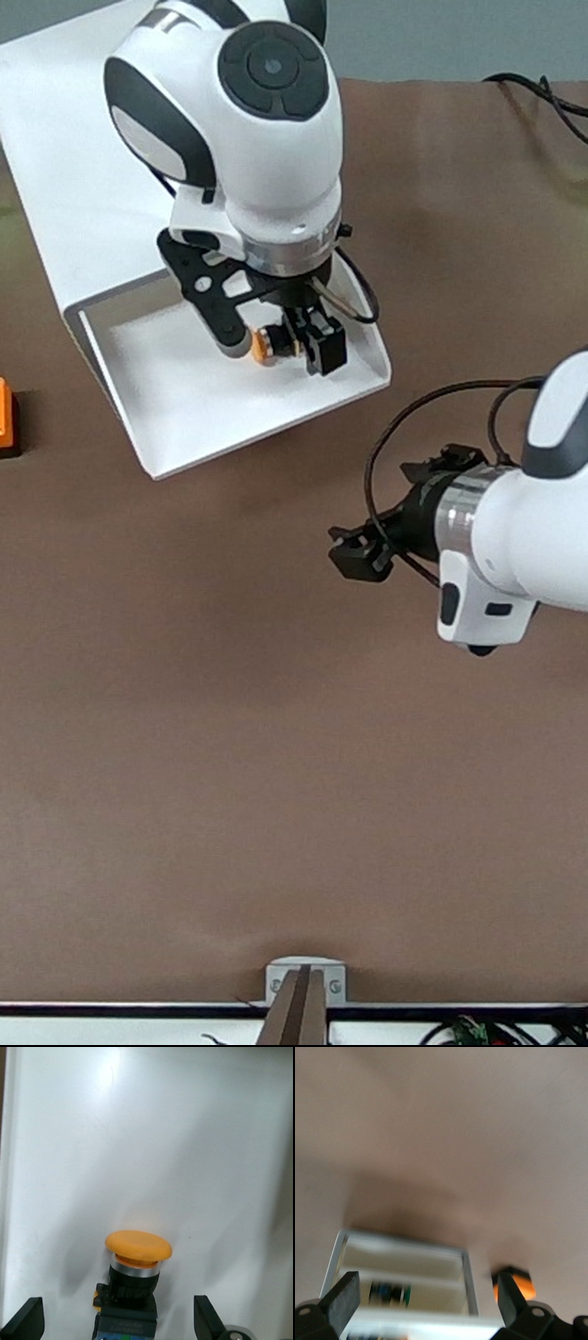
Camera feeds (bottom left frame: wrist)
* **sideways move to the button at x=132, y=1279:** Right: 0.9 centimetres
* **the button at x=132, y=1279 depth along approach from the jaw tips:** 4.1 centimetres
